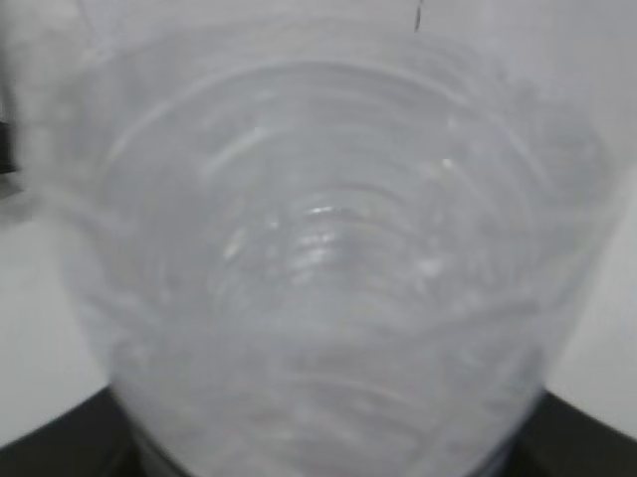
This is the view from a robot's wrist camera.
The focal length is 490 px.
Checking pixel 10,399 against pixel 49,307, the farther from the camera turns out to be pixel 49,307.
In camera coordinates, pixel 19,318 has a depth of 26.1 cm.
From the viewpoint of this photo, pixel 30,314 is 26.3 cm away.
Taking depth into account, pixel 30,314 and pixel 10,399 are 5.1 cm apart.
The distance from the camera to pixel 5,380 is 23.3 cm.
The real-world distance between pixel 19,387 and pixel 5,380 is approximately 0.9 cm.
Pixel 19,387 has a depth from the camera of 23.0 cm.
